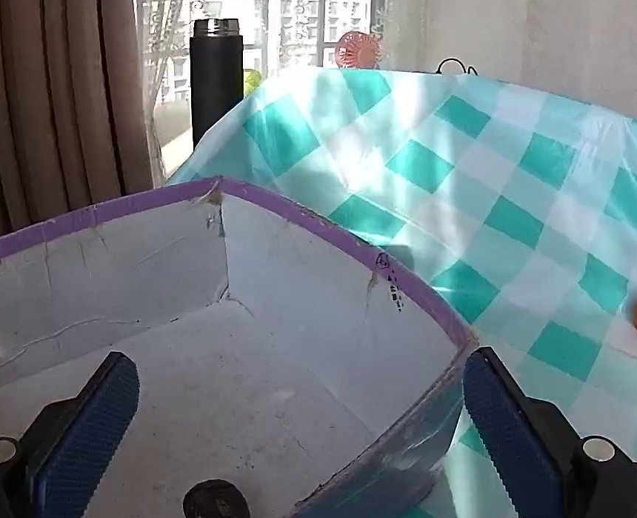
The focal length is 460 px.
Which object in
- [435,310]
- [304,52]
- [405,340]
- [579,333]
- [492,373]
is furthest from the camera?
[304,52]

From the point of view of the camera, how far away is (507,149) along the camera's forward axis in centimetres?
49.0

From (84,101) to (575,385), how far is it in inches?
31.85

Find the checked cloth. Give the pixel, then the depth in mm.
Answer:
[561, 204], 451 mm

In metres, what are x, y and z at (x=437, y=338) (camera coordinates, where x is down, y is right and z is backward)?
(0.039, 0.059, -0.218)

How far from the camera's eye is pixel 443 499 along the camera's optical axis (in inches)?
9.44

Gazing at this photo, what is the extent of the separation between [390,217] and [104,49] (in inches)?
24.31

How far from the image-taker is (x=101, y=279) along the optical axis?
1.066ft

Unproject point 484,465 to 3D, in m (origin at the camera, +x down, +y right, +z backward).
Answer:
(0.133, 0.107, -0.259)

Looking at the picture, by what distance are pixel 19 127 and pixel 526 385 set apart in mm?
843

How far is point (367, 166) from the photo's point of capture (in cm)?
43.9

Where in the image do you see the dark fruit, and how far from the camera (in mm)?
[215,509], 213 mm

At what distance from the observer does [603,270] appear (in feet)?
1.331

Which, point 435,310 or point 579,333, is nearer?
point 435,310

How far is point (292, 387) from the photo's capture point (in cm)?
31.9

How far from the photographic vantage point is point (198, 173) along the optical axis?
36.0 cm

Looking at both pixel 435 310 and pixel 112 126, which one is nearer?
pixel 435 310

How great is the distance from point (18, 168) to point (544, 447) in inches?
35.33

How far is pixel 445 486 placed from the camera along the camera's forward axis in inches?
9.77
